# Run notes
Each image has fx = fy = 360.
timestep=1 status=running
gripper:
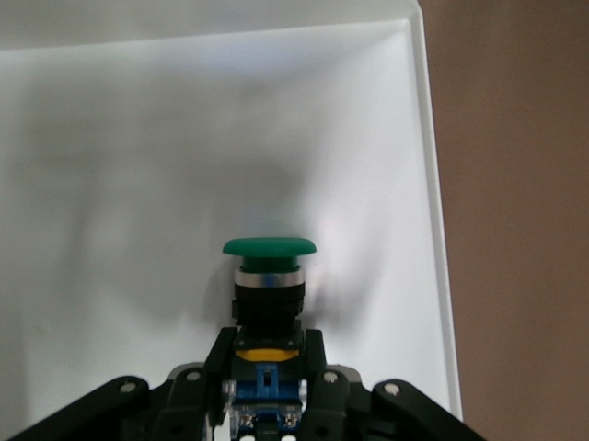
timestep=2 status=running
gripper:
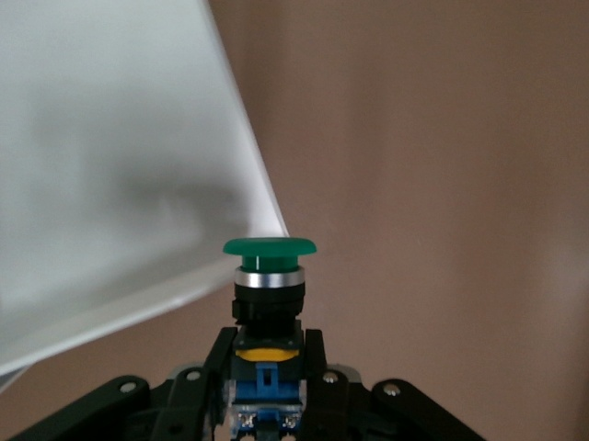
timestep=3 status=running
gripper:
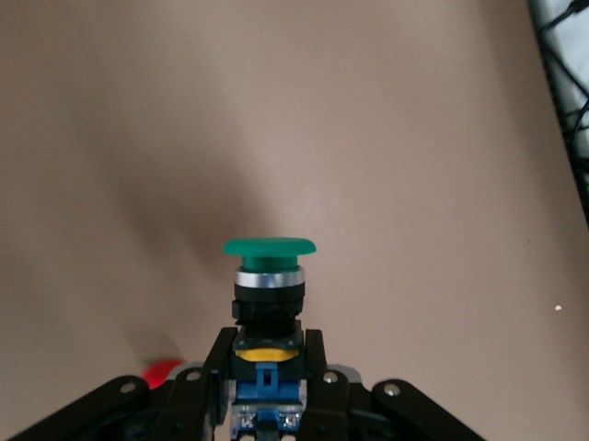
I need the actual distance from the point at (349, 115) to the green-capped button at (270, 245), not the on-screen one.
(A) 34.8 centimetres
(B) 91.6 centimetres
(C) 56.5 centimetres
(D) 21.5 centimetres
(D) 21.5 centimetres
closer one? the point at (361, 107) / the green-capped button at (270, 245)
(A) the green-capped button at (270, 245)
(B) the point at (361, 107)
(A) the green-capped button at (270, 245)
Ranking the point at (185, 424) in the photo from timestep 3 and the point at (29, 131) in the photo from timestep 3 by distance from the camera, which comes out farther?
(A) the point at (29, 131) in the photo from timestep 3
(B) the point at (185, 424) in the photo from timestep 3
(A) the point at (29, 131) in the photo from timestep 3
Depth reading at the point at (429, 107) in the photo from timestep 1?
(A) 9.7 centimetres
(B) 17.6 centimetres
(B) 17.6 centimetres
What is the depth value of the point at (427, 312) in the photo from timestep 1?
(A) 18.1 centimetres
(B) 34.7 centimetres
(A) 18.1 centimetres
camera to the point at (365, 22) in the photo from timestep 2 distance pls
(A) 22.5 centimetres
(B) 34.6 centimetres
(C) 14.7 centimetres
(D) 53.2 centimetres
(B) 34.6 centimetres
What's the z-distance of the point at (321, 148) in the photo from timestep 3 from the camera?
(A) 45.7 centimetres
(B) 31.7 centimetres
(B) 31.7 centimetres
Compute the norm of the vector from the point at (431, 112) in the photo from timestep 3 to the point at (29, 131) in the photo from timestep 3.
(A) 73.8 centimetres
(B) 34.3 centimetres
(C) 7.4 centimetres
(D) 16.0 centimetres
(B) 34.3 centimetres
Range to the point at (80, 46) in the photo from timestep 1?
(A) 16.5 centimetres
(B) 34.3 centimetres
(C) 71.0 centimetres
(A) 16.5 centimetres
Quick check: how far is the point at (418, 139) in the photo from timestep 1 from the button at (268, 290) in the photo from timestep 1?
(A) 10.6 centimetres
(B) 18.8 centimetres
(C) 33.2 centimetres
(A) 10.6 centimetres
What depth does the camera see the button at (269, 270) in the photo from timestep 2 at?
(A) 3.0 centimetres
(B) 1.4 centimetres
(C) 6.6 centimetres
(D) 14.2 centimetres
(D) 14.2 centimetres
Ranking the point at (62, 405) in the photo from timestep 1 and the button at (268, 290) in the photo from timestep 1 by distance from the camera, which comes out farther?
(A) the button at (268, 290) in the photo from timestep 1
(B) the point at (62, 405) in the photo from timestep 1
(B) the point at (62, 405) in the photo from timestep 1
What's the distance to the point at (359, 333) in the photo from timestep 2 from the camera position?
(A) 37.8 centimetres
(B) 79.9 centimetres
(A) 37.8 centimetres
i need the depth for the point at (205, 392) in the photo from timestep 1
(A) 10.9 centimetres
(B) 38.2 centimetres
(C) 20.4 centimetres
(A) 10.9 centimetres
